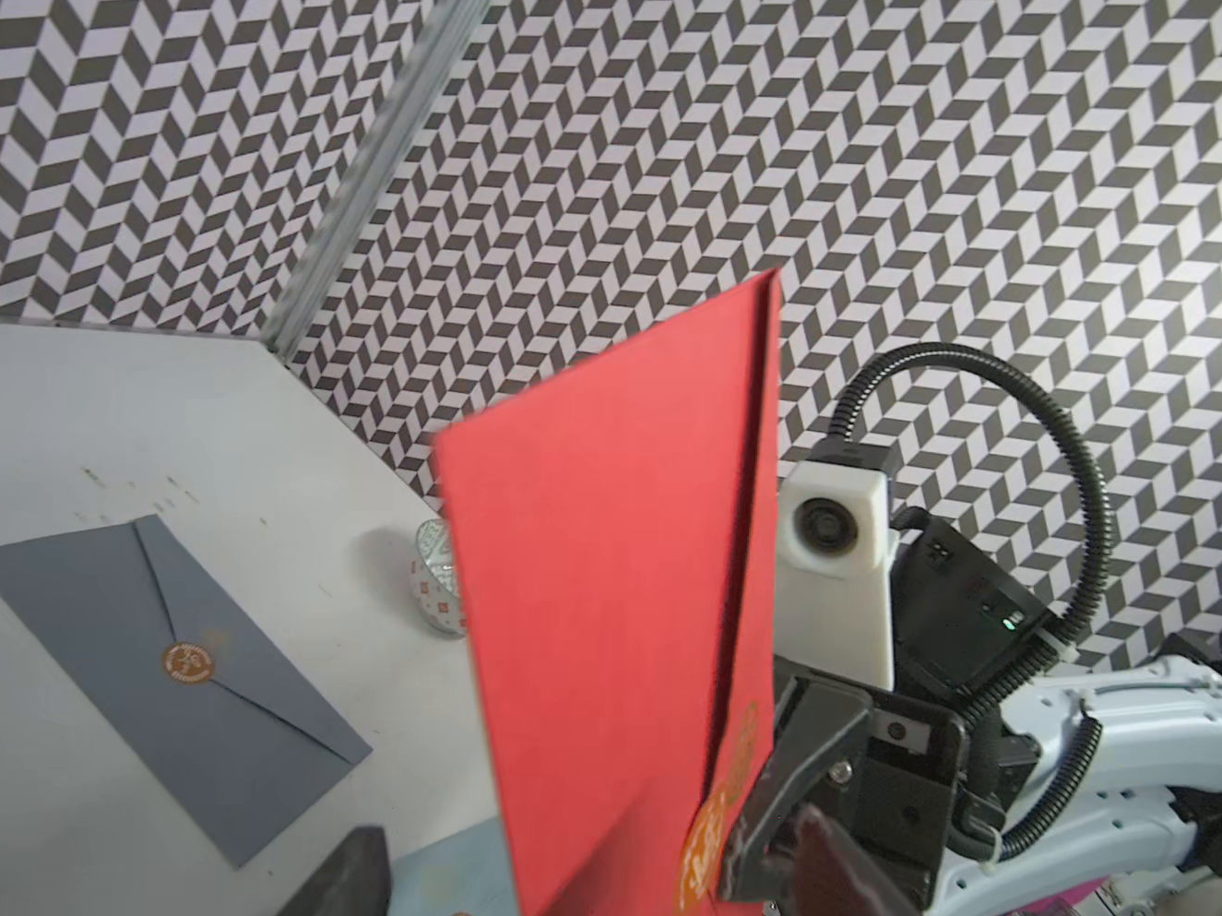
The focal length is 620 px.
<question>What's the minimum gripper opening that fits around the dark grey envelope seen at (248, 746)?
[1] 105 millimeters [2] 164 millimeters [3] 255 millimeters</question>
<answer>1</answer>
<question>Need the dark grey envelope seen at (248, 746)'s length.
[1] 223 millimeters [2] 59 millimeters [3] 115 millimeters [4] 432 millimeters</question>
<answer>1</answer>
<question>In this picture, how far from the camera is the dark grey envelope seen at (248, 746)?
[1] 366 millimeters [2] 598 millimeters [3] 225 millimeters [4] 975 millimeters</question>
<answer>1</answer>
